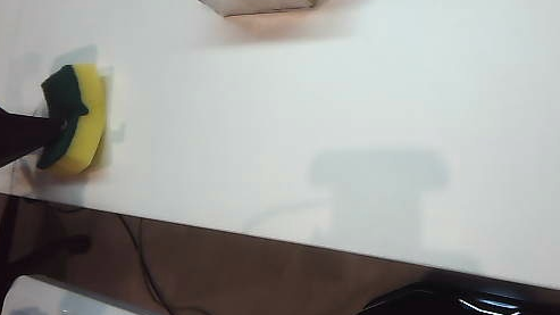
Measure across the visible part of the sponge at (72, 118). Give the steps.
Physical span: about 11.0 cm
Opposite edges: (69, 174), (76, 63)
Span in pixels = sqrt((76 - 69)^2 + (174 - 63)^2) = 111 px
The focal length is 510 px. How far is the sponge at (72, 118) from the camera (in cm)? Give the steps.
Distance from the camera = focal length * physical span / span in pixels = 510 * 11.0 / 111 = 50.5 cm
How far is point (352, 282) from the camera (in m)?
1.254
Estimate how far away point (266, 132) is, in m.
0.400
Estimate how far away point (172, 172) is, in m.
0.451
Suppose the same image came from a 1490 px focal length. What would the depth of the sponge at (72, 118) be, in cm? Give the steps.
Distance from the camera = focal length * physical span / span in pixels = 1490 * 11.0 / 111 = 147.7 cm
